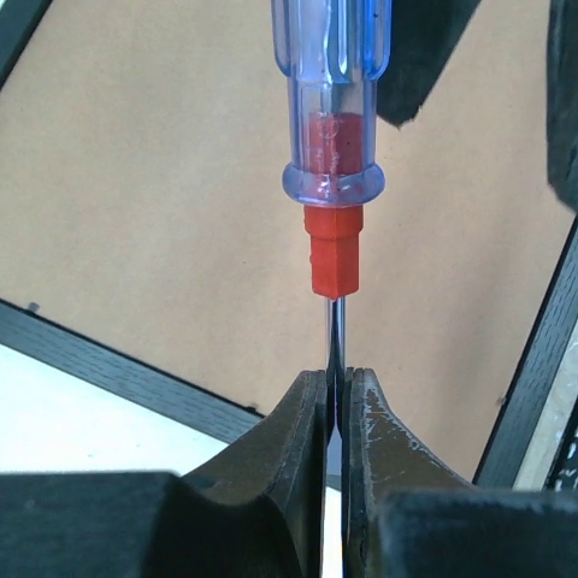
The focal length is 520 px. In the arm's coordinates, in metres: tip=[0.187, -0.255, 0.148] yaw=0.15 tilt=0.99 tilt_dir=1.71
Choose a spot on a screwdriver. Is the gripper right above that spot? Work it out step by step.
Screwdriver: pixel (329, 33)
Spot straight below the gripper: (344, 379)
Offset right in the image ≈ -0.002 m
Offset up in the image ≈ 0.057 m
Image right, in the arm's axes = (cos(yaw), sin(yaw)) = (cos(0.15), sin(0.15)) = (0.989, 0.149)
Image up, in the arm's axes = (-sin(yaw), cos(yaw)) = (-0.149, 0.989)
Move = offset right × image right + offset up × image up = -0.002 × (0.989, 0.149) + 0.057 × (-0.149, 0.989) = (-0.010, 0.056) m
Target = tip + move = (0.187, -0.255) + (-0.010, 0.056) = (0.177, -0.199) m
Distance to move = √((-0.010)² + 0.056²) = 0.057 m
Lined up (within 0.02 m)? 0.057 ≥ 0.02, so no
